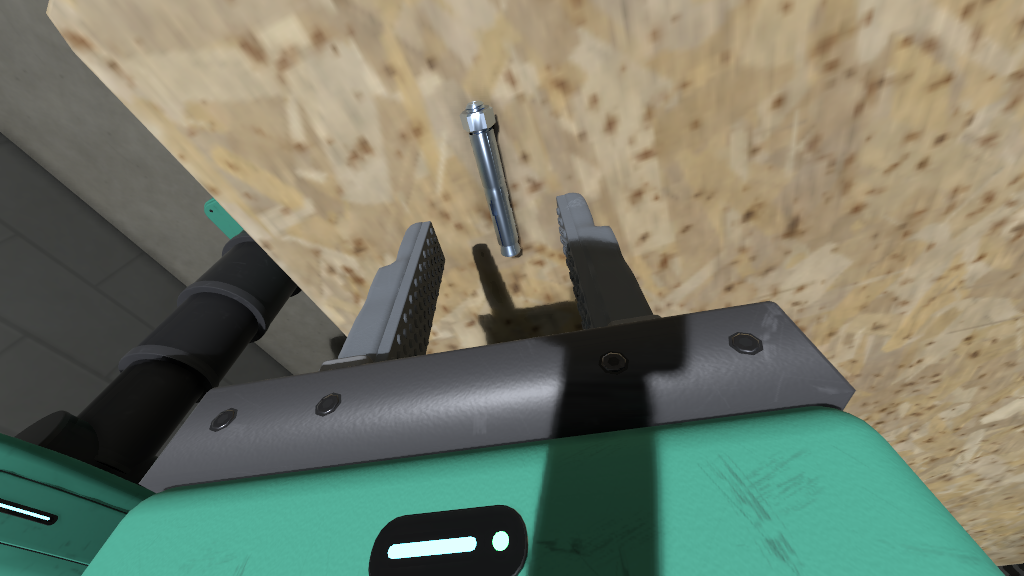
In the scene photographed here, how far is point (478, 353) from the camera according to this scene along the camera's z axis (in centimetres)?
6.7

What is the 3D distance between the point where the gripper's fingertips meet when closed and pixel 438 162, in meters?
0.074

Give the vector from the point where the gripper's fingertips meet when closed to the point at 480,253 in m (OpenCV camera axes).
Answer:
(-0.015, 0.002, 0.086)

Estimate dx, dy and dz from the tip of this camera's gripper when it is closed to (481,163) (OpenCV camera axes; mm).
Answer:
(-10, -40, 37)

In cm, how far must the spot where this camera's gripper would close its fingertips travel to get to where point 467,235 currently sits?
8.1

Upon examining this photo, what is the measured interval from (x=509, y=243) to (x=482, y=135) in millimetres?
63

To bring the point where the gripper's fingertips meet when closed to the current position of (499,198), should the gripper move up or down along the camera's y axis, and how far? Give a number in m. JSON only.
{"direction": "up", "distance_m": 0.025}

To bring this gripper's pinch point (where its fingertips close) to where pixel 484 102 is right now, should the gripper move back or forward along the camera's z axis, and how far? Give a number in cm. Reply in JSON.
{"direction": "forward", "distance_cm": 3.0}

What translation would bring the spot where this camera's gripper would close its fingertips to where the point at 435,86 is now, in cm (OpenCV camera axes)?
(-3.1, -7.3, 2.5)

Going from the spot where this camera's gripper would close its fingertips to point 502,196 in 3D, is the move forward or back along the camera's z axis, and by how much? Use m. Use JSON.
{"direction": "forward", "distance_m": 0.049}

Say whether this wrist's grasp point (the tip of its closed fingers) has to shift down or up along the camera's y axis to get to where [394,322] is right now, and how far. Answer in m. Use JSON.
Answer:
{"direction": "down", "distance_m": 0.034}

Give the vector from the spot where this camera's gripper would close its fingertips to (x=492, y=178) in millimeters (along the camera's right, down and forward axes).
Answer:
(-4, -34, 41)

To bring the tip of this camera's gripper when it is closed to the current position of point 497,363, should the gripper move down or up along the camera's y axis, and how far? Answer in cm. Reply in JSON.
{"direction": "down", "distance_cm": 3.8}

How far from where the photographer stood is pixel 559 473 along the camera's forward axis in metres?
0.047

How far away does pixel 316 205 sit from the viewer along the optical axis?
0.700 feet

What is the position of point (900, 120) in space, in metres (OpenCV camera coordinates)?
(0.203, -0.087, 0.190)

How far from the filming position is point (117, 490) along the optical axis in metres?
0.359

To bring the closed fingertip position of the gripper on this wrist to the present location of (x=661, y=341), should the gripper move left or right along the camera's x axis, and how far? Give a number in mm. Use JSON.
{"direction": "right", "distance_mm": 31}
